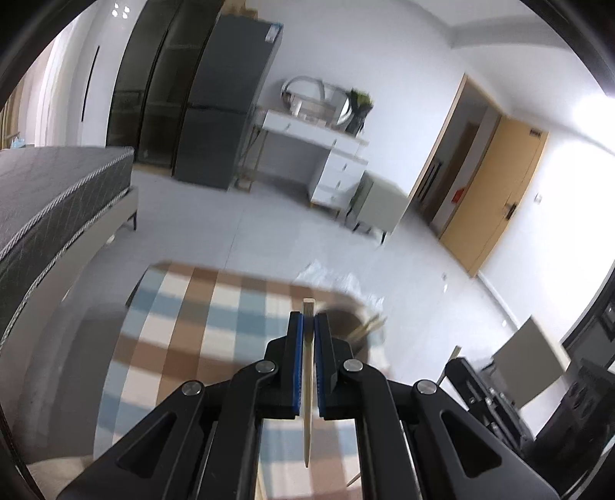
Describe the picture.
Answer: A wide view of a room shows a bare mattress, a dark wardrobe, a white desk with drawers, an open door and a rug, with black gripper parts in the foreground.
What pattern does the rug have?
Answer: It has a checked pattern of brown, blue and off-white blocks.
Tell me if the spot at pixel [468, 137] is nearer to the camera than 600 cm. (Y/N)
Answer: Y
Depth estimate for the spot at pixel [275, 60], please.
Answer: Around 151 cm
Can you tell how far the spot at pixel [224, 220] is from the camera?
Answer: Around 144 cm
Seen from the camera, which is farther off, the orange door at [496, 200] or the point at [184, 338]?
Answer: The orange door
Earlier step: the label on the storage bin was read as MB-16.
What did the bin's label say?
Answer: The bin's label said MB-16.
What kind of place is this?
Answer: It looks like a bedroom with a plain grey floor and white walls.
